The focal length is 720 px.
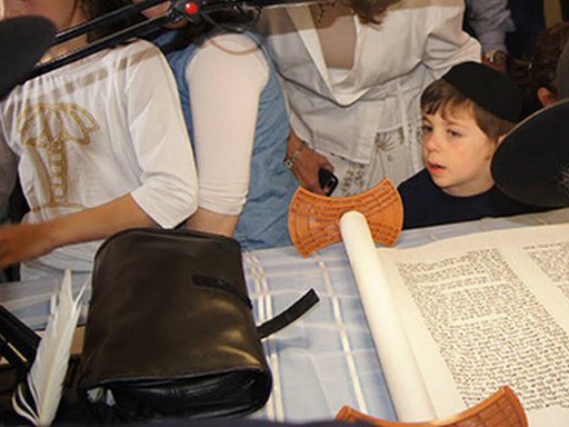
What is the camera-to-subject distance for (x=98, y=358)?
95 cm

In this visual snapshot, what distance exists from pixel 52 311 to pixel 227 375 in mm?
297

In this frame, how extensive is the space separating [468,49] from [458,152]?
30 centimetres

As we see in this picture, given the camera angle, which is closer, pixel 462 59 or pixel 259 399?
pixel 259 399

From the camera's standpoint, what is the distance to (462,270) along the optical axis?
1.26 metres

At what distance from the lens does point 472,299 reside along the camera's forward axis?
1175mm

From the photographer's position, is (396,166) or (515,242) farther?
(396,166)

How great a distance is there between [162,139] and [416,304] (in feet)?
1.84

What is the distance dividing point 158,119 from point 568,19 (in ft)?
5.99

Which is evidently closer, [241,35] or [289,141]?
[241,35]

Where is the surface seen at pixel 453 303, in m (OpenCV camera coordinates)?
(0.28, 0.15, 1.17)

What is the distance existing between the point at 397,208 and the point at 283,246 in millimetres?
270

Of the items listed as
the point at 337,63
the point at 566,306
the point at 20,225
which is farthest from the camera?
the point at 337,63

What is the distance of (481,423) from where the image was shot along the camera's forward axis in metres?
0.87

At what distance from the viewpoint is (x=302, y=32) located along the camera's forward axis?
1.66 m

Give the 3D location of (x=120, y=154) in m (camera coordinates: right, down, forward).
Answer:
(-0.32, -0.12, 1.44)

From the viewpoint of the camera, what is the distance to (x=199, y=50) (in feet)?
4.59

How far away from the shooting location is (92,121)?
1.41 metres

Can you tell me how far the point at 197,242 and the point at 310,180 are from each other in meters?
0.65

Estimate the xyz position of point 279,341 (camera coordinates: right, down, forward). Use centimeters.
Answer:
(-1, 21, 116)

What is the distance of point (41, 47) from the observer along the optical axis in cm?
56

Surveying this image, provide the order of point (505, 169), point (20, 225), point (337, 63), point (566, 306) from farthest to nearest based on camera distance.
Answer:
point (337, 63)
point (20, 225)
point (566, 306)
point (505, 169)

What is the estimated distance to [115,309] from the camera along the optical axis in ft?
3.37
